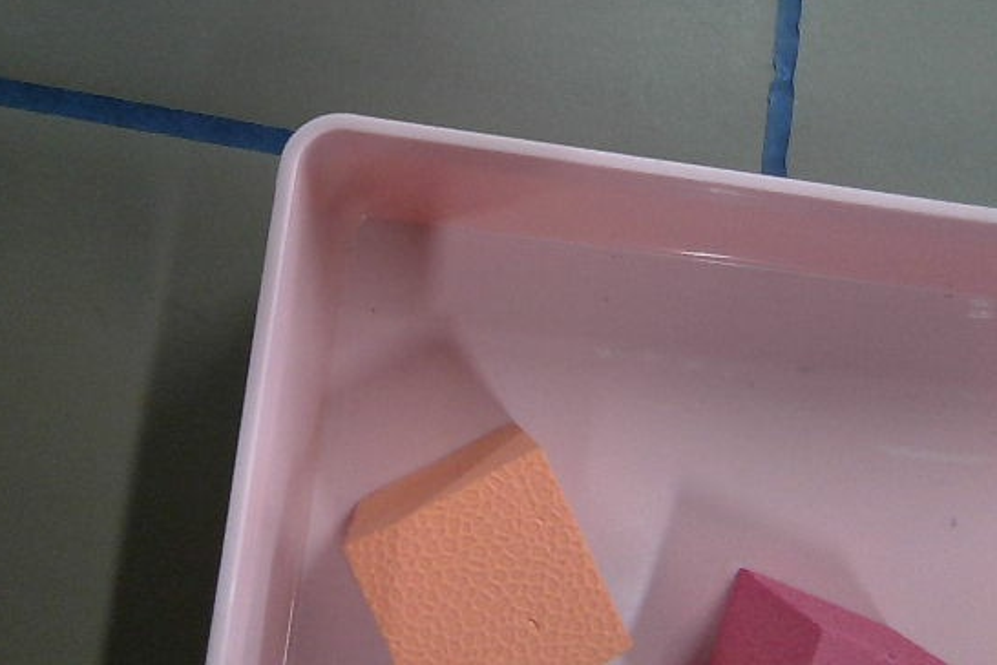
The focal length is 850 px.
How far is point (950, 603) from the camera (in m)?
0.312
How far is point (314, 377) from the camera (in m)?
0.281
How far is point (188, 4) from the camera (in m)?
0.315
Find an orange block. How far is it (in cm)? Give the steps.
Position in the image: (486, 558)
Edges: (376, 626), (580, 533)
Span in the image = √((580 − 376)² + (626 − 533)²) = 224 px
Actual span ≈ 6.3 cm
Depth = focal length × actual span ÷ span in the image = 850 × 6.3 ÷ 224 = 23.9 cm
